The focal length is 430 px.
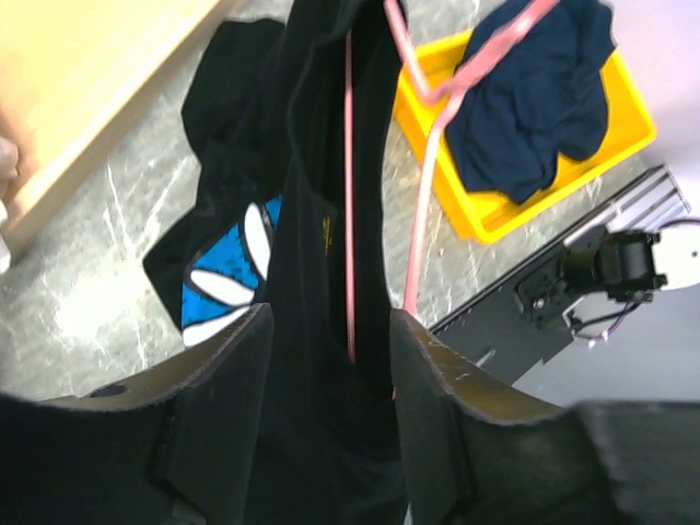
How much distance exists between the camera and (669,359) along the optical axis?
2.174ft

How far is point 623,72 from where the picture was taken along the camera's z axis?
2.060 ft

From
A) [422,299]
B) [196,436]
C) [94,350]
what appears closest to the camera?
[196,436]

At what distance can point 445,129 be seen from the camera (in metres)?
0.577

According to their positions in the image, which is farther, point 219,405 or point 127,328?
point 127,328

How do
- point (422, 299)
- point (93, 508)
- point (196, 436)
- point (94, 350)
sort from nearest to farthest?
point (93, 508), point (196, 436), point (94, 350), point (422, 299)

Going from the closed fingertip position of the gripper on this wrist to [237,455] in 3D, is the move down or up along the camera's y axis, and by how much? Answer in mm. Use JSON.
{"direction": "down", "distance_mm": 29}

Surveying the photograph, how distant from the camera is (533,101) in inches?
22.36

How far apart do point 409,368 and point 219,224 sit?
362 millimetres

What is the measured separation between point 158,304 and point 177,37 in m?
0.272

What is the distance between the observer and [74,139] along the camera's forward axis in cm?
38.6

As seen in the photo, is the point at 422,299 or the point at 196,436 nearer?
the point at 196,436

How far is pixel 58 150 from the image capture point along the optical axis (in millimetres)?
422

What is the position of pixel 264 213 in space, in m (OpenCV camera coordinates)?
(-0.090, -0.055, 0.455)

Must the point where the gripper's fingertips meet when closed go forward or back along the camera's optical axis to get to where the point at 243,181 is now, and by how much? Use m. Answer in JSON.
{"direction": "forward", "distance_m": 0.290}

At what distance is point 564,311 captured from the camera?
59.4 cm

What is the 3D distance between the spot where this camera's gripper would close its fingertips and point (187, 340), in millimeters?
313

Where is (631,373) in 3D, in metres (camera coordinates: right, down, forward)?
(0.423, 0.162, 0.633)

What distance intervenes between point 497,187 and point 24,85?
544 mm

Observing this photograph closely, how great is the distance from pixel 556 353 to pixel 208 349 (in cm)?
59.6

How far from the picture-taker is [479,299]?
1.861 ft

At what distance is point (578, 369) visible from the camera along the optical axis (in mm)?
601

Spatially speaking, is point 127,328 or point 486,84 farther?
point 486,84

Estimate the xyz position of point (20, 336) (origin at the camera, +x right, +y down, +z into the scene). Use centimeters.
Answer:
(-30.9, 6.7, 39.8)

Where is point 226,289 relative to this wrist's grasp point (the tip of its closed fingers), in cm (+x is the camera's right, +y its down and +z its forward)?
(-11.6, 0.6, 27.8)

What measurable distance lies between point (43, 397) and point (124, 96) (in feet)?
0.966

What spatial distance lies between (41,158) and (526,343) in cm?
60.4
